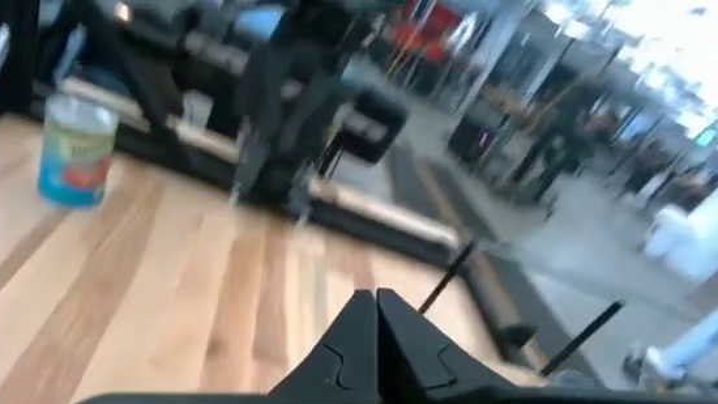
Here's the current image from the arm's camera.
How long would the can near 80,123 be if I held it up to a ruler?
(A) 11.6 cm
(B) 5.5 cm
(A)
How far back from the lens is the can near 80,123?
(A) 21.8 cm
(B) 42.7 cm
(B)
